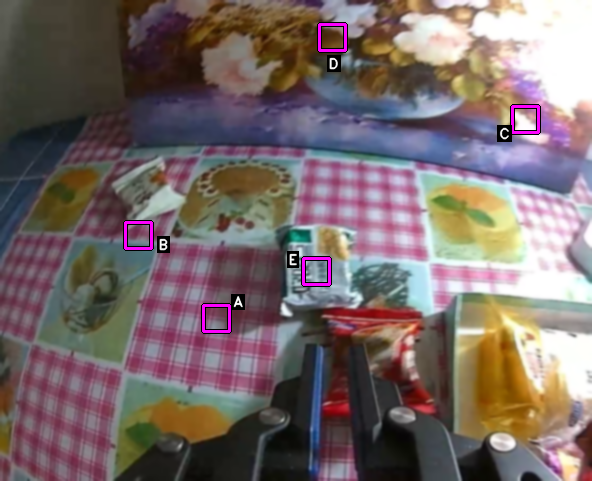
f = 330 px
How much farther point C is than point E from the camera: 5 cm.
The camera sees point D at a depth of 28 cm.
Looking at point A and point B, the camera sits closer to point A.
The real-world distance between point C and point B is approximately 44 cm.
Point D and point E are 23 cm apart.
